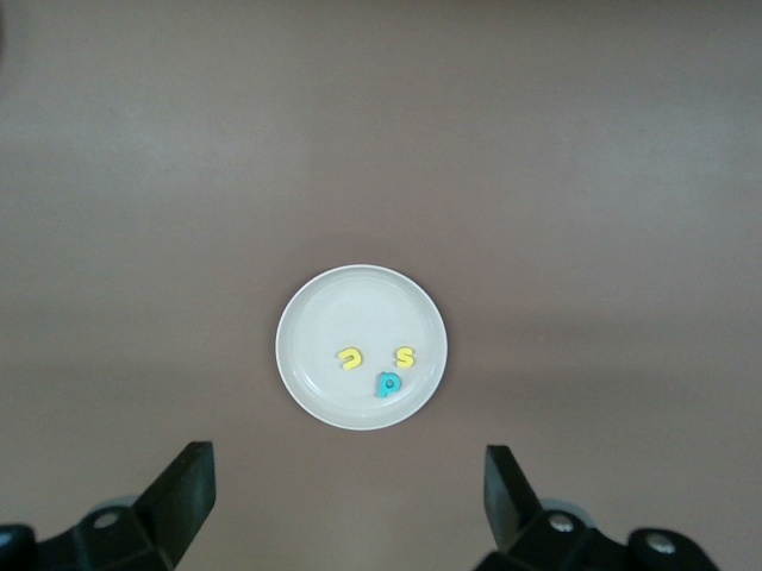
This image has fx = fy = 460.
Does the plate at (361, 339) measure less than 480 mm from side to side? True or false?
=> true
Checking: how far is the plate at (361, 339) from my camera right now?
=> roughly 550 mm
